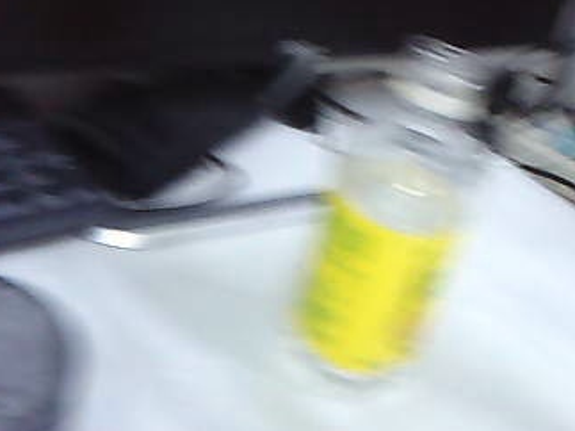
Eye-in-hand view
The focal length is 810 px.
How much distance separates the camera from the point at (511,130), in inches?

It's roughly 29 inches from the lens.

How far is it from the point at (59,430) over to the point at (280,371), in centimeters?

About 17 centimeters, straight-line.

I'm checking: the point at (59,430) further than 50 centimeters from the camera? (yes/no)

no

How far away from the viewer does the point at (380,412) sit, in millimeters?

Approximately 385 millimeters.

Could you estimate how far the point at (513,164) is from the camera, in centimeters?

Roughly 64 centimeters.

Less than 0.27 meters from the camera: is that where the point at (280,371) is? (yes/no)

no

